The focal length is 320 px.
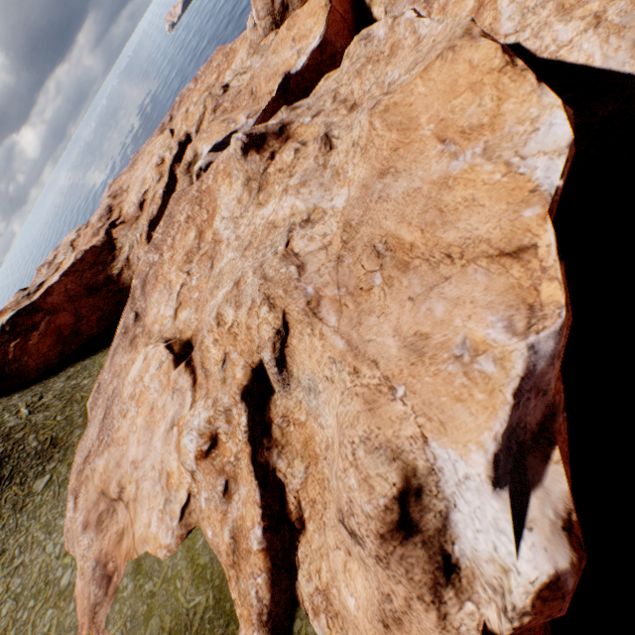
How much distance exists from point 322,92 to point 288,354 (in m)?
26.6

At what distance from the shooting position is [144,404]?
2289cm

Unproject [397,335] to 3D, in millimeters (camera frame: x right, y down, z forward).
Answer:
(3190, 733, 12680)

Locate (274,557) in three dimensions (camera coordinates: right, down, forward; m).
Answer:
(-1.91, 10.63, 14.09)

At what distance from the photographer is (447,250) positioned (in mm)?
13664

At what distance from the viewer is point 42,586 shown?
2055 cm

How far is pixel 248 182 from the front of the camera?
27.3 meters

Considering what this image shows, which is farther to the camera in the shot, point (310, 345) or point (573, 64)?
point (573, 64)

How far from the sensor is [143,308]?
1203 inches

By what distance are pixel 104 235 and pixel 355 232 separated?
44.1 m

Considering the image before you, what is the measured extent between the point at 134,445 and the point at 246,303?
13407 millimetres

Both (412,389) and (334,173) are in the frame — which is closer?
(412,389)

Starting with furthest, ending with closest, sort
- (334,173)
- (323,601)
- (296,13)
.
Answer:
(296,13) → (334,173) → (323,601)

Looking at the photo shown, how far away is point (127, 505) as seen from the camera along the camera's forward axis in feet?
67.4

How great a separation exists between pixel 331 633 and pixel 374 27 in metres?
40.4

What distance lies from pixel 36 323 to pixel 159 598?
3545cm

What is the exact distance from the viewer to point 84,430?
28609mm

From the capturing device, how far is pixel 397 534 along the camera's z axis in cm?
1008

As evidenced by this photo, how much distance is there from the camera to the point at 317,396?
14.7m

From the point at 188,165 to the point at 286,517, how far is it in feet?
120

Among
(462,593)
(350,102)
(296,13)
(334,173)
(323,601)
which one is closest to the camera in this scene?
(462,593)

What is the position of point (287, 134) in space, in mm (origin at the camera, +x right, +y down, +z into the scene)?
(-2581, -15612, 27078)

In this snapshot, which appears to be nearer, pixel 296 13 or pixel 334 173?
pixel 334 173
